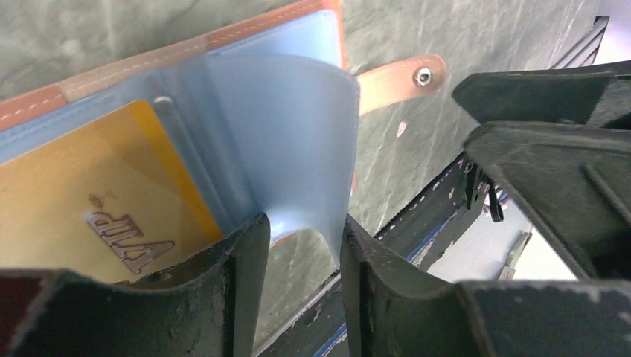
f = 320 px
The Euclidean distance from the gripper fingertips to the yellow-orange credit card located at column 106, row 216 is 7.8 centimeters.
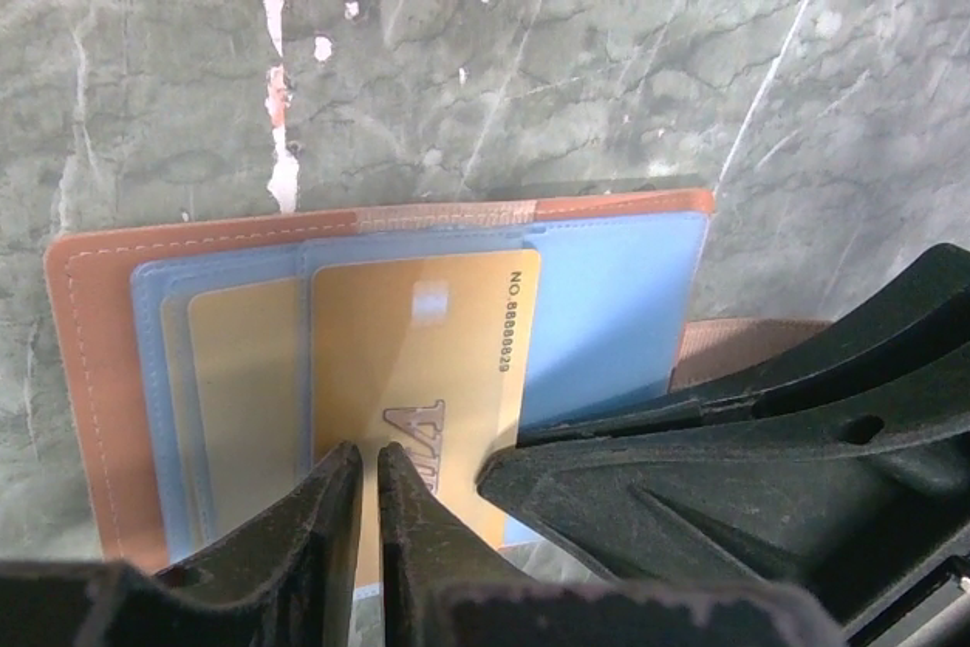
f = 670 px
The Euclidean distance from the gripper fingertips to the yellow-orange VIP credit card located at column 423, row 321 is 3.2 centimeters.
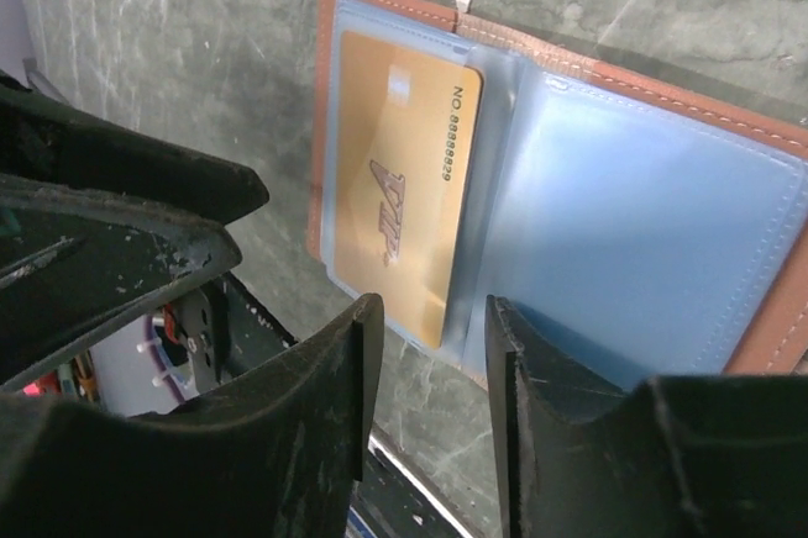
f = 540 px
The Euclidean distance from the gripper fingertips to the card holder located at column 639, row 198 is 6.4 centimeters.
